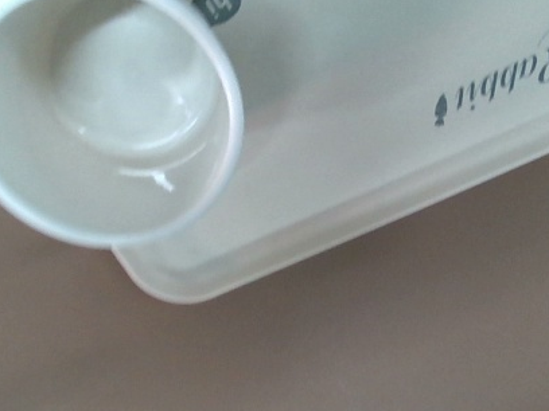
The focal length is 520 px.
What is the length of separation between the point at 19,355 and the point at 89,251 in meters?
0.089

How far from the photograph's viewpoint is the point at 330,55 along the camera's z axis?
26.6 cm

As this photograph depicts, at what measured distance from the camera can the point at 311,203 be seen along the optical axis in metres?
0.299

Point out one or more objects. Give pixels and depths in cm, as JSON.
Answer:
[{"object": "tray", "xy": [447, 15], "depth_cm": 26.5}, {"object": "cup", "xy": [98, 109], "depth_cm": 26.1}]

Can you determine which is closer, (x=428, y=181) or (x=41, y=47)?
(x=41, y=47)

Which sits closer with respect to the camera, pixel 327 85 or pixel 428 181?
pixel 327 85

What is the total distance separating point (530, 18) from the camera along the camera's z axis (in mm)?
271

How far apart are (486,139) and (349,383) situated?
190 millimetres

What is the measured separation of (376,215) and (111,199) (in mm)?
154

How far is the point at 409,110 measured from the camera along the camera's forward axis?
284 mm

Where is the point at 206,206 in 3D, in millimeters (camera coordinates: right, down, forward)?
(-26, 0, 200)

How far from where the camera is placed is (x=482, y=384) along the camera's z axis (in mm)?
384

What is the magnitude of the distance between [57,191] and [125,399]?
7.67 inches

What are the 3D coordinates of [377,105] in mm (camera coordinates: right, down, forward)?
(55, -53, 280)

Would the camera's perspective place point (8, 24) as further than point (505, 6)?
No

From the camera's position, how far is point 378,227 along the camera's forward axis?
1.009ft

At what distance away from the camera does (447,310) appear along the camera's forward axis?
1.143ft

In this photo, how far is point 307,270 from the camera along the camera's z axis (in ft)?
1.052
